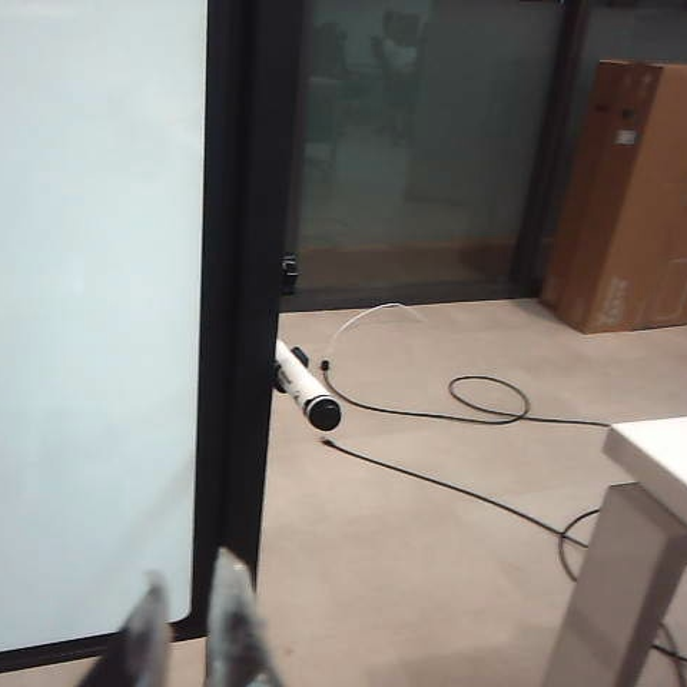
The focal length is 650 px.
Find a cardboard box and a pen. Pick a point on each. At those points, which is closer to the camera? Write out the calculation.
Cardboard box: at (627, 186), depth ≈ 236.6 cm
Pen: at (302, 388), depth ≈ 30.2 cm
Depths: 30.2 < 236.6
Answer: pen
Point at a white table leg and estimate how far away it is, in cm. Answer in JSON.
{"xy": [624, 574], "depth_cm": 47.0}
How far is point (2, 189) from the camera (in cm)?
26.9
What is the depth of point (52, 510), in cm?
33.4
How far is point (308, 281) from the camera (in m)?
2.53
